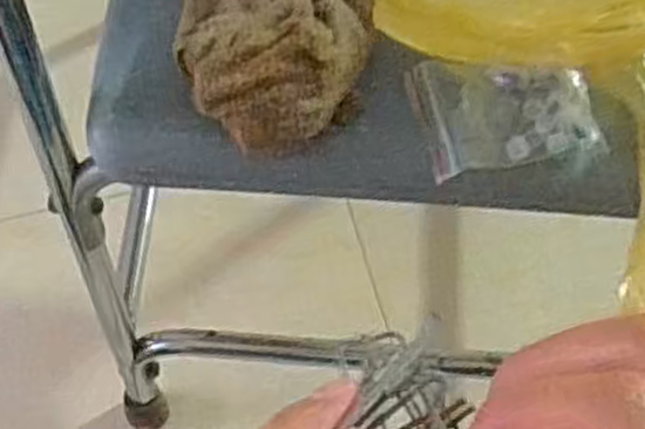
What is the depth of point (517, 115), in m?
0.47
